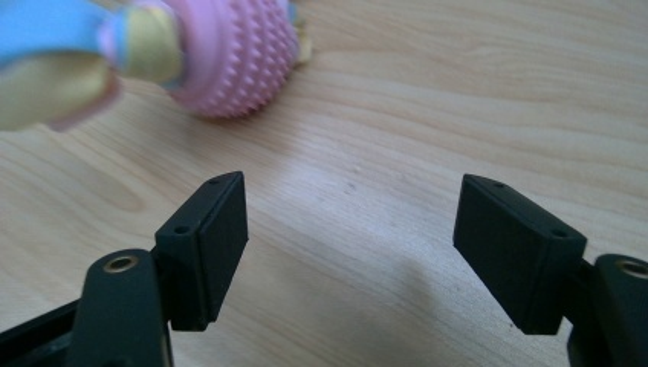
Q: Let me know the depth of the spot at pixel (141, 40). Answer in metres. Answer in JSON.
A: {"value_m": 0.096}
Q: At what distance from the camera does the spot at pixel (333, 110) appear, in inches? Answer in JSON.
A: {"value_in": 6.2}
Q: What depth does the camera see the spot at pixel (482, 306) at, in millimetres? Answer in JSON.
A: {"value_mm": 114}
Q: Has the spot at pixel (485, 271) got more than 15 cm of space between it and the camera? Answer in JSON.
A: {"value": false}
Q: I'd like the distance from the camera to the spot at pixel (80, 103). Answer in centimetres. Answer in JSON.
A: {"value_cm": 9.8}
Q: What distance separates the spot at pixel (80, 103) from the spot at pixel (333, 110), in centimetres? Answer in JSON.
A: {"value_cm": 9.8}
